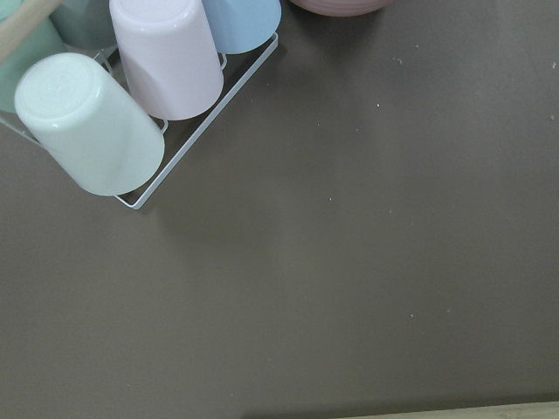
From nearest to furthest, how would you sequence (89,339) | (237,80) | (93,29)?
(93,29) < (89,339) < (237,80)

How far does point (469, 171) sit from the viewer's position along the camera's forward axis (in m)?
0.407

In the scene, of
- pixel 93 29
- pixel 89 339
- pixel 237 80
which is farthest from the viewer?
pixel 237 80

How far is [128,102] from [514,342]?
39.3 centimetres

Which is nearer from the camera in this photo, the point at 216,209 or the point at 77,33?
the point at 77,33

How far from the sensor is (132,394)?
0.366m

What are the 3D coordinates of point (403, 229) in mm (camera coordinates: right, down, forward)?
(121, 17, 396)

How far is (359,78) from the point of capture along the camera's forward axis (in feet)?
1.381

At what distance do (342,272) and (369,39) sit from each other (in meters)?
0.246

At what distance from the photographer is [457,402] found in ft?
1.217

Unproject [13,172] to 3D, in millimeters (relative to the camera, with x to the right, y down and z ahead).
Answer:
(-261, -39, 397)

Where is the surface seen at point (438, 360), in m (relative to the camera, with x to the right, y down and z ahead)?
(0.148, 0.139, 0.377)

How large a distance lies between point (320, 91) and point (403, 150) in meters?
0.103

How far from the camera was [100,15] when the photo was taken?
29.4 cm

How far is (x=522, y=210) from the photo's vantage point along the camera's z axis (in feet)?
1.318

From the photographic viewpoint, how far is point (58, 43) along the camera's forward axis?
11.64 inches

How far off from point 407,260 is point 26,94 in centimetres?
33.3

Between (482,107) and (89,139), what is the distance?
0.372 m

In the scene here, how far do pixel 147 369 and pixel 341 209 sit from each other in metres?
0.235

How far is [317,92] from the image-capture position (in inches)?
16.43

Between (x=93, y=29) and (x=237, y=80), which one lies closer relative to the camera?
(x=93, y=29)

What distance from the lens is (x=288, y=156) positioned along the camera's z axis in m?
0.406

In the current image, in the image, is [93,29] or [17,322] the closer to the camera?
[93,29]
